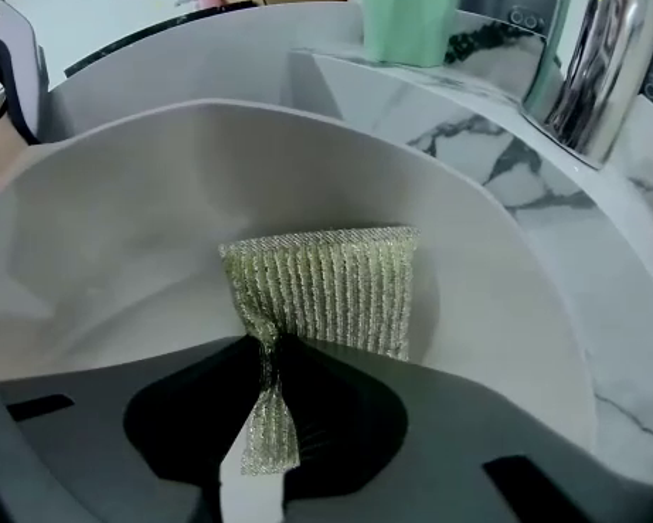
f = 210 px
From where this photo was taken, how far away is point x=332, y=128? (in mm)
Its depth is about 72 millimetres.
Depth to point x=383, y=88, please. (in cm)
It's roughly 9.5 centimetres from the lens.
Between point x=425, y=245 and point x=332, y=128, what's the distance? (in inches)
It comes to 2.8 inches.
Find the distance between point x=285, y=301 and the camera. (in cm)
About 11.1 centimetres.
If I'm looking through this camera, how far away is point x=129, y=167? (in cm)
6.2 centimetres, roughly.
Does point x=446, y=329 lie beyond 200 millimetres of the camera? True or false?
False.
